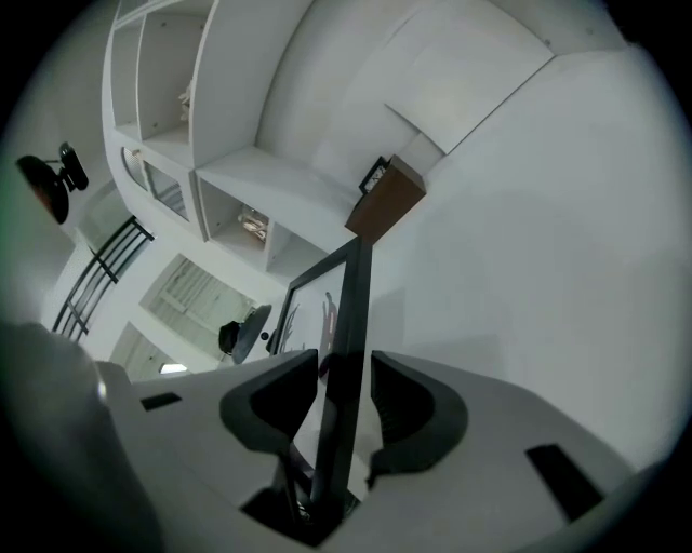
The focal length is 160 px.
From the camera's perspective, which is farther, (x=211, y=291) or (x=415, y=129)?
(x=211, y=291)

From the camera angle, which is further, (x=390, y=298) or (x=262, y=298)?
(x=262, y=298)

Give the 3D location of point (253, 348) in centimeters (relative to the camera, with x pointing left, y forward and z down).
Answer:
(57.6, 87.8, 46.8)

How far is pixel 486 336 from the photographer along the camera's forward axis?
9.4cm

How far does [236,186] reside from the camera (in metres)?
0.316

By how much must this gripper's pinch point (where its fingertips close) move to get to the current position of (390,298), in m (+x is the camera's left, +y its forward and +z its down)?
(-0.073, 0.129, -0.015)

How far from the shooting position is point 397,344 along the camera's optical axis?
17.3 centimetres

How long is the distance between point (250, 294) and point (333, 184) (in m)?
1.454

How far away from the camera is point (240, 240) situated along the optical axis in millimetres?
539

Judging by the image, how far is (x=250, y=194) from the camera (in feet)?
1.074

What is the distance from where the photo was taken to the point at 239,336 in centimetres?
90.6

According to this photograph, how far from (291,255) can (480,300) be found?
0.612 meters

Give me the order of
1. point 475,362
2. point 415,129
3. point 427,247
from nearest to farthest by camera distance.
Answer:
point 475,362 → point 427,247 → point 415,129

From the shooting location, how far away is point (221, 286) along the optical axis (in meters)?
3.147

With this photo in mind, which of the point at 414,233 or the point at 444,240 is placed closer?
the point at 444,240

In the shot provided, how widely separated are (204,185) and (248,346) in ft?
3.015

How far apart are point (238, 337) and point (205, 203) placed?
0.873 m

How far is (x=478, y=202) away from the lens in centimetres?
16.2

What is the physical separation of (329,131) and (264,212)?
291 millimetres

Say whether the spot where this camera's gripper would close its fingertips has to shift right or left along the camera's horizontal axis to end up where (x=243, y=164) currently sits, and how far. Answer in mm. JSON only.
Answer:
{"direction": "left", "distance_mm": 278}

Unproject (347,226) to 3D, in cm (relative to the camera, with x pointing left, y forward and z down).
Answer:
(-0.3, 42.8, -12.6)

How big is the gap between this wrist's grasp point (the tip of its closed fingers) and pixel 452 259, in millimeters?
155

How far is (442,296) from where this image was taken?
152mm

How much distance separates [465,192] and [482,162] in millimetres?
68

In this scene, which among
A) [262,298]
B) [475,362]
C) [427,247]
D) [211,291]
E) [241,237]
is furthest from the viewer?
[211,291]

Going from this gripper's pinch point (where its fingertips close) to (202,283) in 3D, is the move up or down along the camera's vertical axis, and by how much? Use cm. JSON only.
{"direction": "down", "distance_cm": 14.7}

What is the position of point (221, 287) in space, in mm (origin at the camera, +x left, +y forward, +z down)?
(2848, 3164, 338)
